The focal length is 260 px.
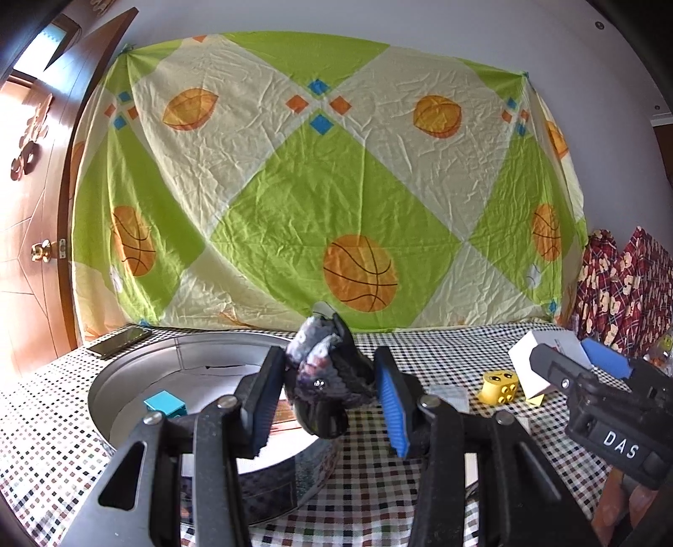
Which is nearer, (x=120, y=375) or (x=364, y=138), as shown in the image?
(x=120, y=375)

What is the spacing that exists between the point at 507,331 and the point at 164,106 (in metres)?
0.977

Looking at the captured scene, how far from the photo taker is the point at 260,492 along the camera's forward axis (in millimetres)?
116

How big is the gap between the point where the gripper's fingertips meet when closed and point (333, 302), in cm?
40.1

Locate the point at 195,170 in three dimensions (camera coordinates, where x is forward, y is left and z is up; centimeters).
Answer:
(44.1, 27.7, 24.2)

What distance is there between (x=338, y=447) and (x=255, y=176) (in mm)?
467

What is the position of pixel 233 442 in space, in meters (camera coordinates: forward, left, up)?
(0.064, 0.029, -0.047)

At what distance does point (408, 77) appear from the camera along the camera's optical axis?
1.426ft

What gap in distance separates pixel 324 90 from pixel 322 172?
0.200 m

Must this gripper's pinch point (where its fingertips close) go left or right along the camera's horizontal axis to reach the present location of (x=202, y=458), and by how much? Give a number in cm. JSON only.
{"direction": "left", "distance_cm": 3.2}

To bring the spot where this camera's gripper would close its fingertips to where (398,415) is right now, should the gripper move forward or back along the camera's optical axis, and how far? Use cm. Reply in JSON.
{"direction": "back", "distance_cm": 5.5}

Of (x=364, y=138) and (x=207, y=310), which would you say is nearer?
(x=364, y=138)

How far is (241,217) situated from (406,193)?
33.5 centimetres

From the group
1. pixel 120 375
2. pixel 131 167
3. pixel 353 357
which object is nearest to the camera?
pixel 353 357

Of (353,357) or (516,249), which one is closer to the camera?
(353,357)

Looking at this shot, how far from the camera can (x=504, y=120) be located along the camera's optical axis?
1.525ft

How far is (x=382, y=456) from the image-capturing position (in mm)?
204

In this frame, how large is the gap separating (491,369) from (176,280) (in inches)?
25.27

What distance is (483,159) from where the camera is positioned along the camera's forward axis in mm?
481

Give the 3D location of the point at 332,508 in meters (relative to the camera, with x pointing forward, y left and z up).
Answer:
(0.145, -0.003, -0.171)

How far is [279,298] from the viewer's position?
1.731ft

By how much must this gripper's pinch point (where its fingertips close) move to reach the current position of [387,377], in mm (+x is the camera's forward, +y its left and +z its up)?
(-36, -23, 0)

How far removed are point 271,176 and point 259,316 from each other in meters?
0.290

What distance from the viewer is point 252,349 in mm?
350

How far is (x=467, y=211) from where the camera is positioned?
501mm

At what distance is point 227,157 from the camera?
1.451 feet

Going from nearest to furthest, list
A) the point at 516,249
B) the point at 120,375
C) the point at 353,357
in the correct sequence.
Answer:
1. the point at 353,357
2. the point at 120,375
3. the point at 516,249
